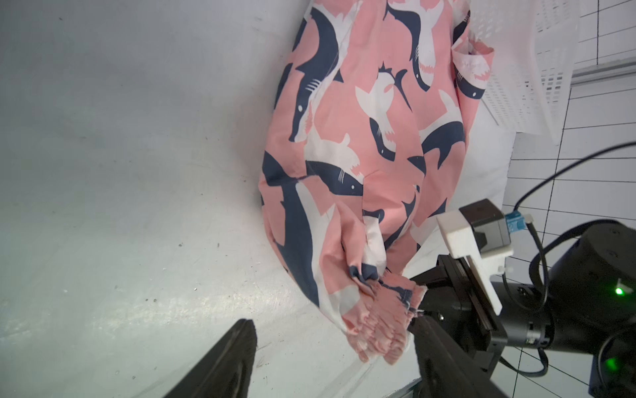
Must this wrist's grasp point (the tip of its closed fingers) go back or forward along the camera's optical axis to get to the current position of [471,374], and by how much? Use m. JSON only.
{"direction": "back", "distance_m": 0.033}

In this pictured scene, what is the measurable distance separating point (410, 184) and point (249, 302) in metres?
0.20

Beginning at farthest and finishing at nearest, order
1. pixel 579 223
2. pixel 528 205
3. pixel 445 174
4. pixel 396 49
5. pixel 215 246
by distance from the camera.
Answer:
pixel 528 205 → pixel 579 223 → pixel 445 174 → pixel 396 49 → pixel 215 246

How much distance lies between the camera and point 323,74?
0.17 metres

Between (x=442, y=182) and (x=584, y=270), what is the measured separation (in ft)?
0.53

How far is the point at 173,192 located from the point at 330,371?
268 millimetres

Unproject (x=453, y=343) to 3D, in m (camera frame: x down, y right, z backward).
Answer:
(0.046, 0.044, -0.074)

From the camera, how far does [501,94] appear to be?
38.3 cm

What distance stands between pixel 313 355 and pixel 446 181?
28.0 cm

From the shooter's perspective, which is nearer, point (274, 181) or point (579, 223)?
point (274, 181)

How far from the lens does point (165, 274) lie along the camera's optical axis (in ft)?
0.51

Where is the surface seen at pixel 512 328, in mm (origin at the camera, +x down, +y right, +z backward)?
(114, 178, -207)

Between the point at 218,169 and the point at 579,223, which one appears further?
the point at 579,223

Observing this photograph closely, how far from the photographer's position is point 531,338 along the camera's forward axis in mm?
207

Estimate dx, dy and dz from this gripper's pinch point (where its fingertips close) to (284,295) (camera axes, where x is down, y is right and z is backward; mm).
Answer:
(40, -38, -126)

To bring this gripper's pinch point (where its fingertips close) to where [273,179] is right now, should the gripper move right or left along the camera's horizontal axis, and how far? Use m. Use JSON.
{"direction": "left", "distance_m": 0.035}

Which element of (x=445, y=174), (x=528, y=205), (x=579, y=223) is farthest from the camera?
(x=528, y=205)

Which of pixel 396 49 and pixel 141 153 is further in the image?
pixel 396 49

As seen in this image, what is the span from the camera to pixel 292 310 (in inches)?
9.06

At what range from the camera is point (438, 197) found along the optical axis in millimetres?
318

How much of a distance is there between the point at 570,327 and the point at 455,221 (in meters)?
0.14

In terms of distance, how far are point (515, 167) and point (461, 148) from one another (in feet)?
1.54

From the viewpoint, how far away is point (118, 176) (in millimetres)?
134

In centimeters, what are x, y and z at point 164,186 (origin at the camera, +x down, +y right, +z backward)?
(-0.7, -10.6, -14.9)

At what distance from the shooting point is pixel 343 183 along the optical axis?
20.1 centimetres

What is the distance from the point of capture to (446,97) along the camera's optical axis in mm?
319

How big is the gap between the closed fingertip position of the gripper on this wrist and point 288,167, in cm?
10.0
